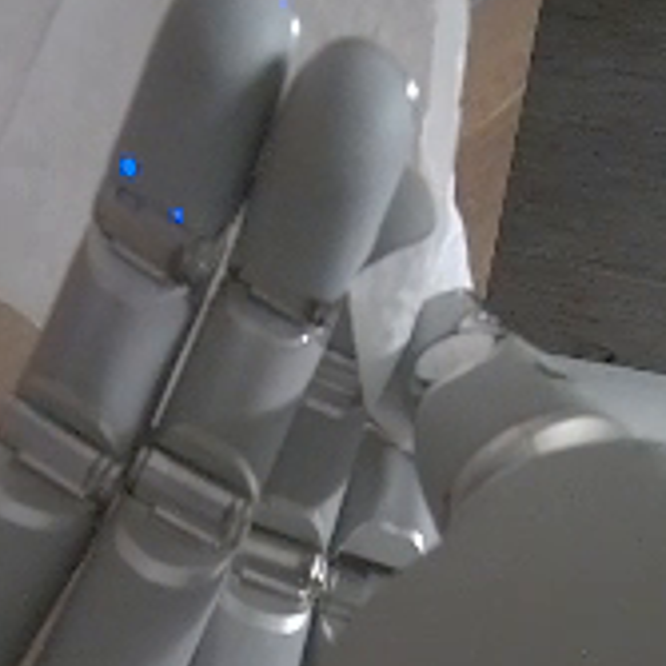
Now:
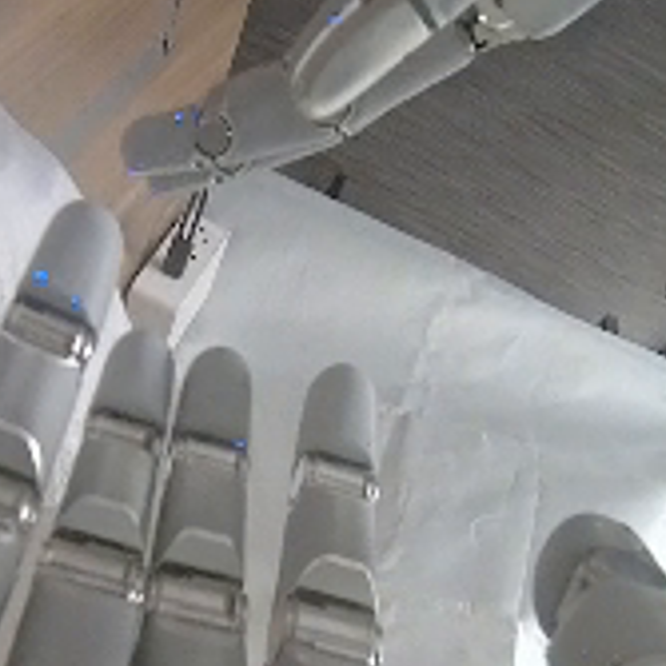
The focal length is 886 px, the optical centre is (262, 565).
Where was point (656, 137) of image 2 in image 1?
out of view
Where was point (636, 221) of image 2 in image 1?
out of view
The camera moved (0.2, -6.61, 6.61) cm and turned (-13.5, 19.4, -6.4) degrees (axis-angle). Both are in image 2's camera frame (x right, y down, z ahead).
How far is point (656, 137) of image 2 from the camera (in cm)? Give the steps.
Same point in image 1: out of view, so can't triangulate
Depth ≈ 159.3 cm
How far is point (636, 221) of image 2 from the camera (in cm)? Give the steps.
Same point in image 1: out of view, so can't triangulate
Depth ≈ 169.7 cm
